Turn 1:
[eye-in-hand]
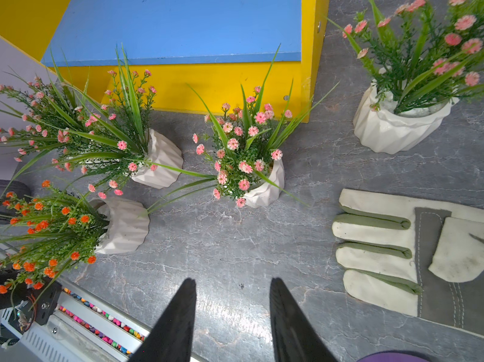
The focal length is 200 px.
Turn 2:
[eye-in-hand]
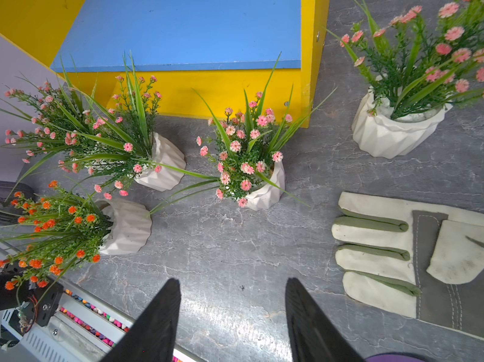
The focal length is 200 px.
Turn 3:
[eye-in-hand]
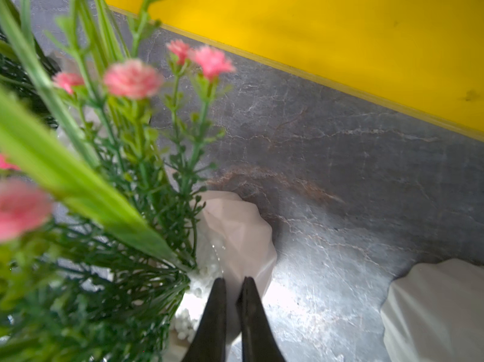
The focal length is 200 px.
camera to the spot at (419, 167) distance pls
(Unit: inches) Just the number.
5.7
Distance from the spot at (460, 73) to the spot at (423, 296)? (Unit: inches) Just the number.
5.3
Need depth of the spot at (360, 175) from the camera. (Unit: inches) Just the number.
6.2
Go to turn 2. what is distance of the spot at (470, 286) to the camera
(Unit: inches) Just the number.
9.8
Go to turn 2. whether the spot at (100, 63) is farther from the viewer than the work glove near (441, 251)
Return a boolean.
True
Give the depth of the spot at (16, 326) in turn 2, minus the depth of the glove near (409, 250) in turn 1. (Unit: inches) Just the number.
5.0
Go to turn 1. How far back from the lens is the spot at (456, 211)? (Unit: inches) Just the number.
10.5
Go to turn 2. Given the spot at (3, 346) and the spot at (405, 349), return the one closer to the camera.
spot at (405, 349)
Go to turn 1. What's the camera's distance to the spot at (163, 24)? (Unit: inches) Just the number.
11.3
